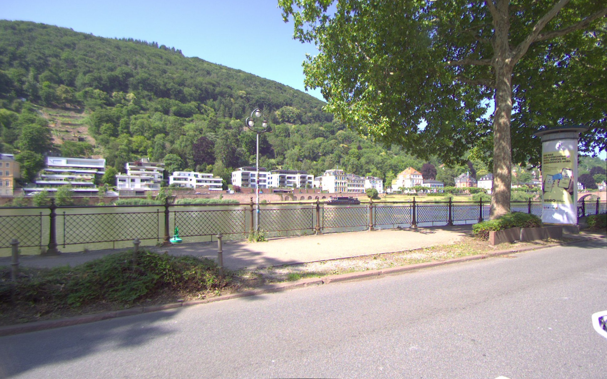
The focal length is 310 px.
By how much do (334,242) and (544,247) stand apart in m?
6.31

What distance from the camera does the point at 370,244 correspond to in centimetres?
890

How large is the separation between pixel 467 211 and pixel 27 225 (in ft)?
55.7

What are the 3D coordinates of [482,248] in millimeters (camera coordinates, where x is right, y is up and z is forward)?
(5084, -1560, 8975)

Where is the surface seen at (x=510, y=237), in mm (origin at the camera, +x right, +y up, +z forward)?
(6618, -1417, 10070)

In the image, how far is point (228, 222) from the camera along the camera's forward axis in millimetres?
9538

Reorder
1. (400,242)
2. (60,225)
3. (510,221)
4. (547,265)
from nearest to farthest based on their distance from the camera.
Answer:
(547,265) → (60,225) → (400,242) → (510,221)

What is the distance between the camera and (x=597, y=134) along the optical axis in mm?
26140

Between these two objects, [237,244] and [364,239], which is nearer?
[237,244]

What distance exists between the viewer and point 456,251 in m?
8.54

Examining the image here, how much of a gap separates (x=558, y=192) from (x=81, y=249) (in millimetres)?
17091

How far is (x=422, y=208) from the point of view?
548 inches

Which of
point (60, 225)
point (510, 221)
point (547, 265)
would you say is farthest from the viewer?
point (510, 221)

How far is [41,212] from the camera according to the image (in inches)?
288

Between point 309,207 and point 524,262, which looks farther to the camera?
point 309,207

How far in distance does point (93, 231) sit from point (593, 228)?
18.9 metres

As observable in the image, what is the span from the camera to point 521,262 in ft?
23.9

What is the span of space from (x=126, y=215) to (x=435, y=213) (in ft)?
40.6

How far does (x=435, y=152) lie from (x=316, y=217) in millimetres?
11710

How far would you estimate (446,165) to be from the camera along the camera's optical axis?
1934cm

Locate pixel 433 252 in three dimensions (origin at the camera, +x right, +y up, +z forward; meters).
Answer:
(3.47, -1.60, 8.45)

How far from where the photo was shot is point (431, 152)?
780 inches
